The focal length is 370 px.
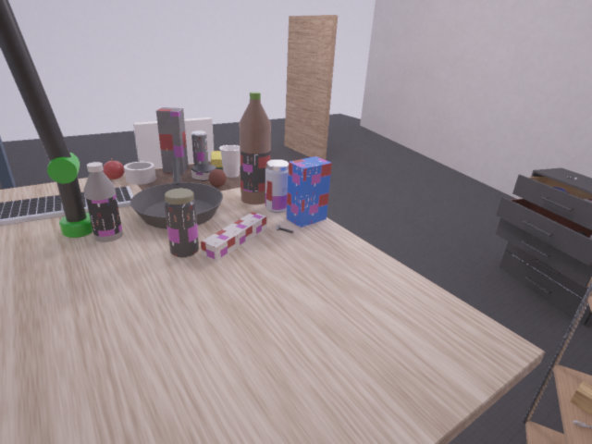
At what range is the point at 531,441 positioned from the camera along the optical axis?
1344mm

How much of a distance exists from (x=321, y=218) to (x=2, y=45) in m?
0.769

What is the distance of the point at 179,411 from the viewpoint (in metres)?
0.489

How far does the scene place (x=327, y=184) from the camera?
979 mm

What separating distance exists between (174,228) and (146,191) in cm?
32.4

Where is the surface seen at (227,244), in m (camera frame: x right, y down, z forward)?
(-0.154, 0.051, 0.828)

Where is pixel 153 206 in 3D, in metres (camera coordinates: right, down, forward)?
(-0.402, -0.043, 1.040)

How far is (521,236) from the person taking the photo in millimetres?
2087

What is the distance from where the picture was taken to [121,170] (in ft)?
3.973

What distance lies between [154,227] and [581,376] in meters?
1.448

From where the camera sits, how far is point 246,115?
1000 mm

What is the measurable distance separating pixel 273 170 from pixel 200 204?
0.799ft

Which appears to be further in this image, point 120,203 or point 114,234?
point 120,203

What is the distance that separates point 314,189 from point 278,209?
14.0 centimetres

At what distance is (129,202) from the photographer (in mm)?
1039

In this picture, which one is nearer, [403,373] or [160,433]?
[160,433]

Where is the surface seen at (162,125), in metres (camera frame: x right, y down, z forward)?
(-0.442, -0.320, 1.222)

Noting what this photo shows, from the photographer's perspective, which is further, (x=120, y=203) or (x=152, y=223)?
(x=120, y=203)

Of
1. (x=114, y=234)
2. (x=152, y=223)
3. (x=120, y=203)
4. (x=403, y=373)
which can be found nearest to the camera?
(x=403, y=373)

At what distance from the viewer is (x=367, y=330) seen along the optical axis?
25.28 inches

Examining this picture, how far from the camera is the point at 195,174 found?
1240mm

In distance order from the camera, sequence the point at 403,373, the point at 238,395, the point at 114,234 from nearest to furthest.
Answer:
the point at 238,395 < the point at 403,373 < the point at 114,234

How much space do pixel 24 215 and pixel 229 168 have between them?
1.955ft
